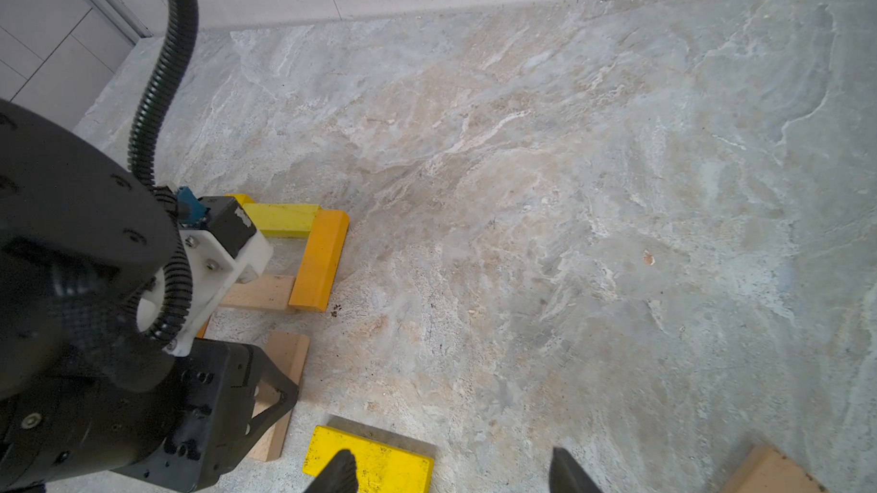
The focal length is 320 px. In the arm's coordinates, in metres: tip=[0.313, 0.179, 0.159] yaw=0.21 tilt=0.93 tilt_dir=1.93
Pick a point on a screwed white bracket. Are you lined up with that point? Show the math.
Screwed white bracket: pixel (225, 262)
Spot straight below the gripper: (491, 454)
Gap right in the picture ≈ -0.143 m
Gap up in the picture ≈ 0.095 m
Picture right, in the arm's axes = (cos(yaw), sin(yaw)) = (cos(0.21), sin(0.21)) = (0.978, 0.208)
Picture up, in the arm's axes = (-sin(yaw), cos(yaw)) = (-0.208, 0.978)
Move = gap right × picture right + gap up × picture up = -0.143 × (0.978, 0.208) + 0.095 × (-0.208, 0.978) = (-0.160, 0.063) m
Target = tip + move = (0.313, 0.179) + (-0.160, 0.063) = (0.153, 0.242) m
Length of the move = √((-0.160)² + 0.063²) = 0.172 m
Lined up (within 0.02 m)? 0.172 ≥ 0.02, so no
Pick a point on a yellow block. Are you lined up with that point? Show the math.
Yellow block: pixel (383, 467)
Spot straight below the gripper: (491, 454)
Gap right in the picture ≈ -0.073 m
Gap up in the picture ≈ -0.009 m
Picture right, in the arm's axes = (cos(yaw), sin(yaw)) = (cos(0.21), sin(0.21)) = (0.978, 0.208)
Picture up, in the arm's axes = (-sin(yaw), cos(yaw)) = (-0.208, 0.978)
Move = gap right × picture right + gap up × picture up = -0.073 × (0.978, 0.208) + (-0.009) × (-0.208, 0.978) = (-0.070, -0.024) m
Target = tip + move = (0.313, 0.179) + (-0.070, -0.024) = (0.243, 0.155) m
Length of the move = √((-0.070)² + (-0.024)²) = 0.074 m
Lined up (within 0.02 m)? 0.074 ≥ 0.02, so no
